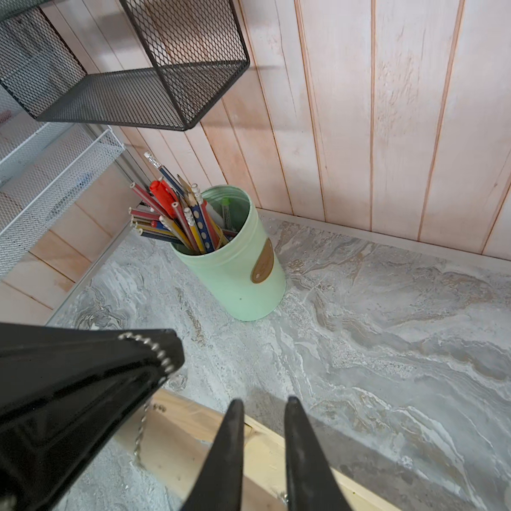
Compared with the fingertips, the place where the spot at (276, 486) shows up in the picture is lower.
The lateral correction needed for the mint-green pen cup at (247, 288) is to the left.
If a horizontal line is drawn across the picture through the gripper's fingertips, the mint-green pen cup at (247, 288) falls above it.
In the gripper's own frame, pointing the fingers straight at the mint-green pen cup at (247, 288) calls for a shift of 27 mm to the left and 111 mm down.
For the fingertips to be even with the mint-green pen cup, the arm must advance 240 mm.
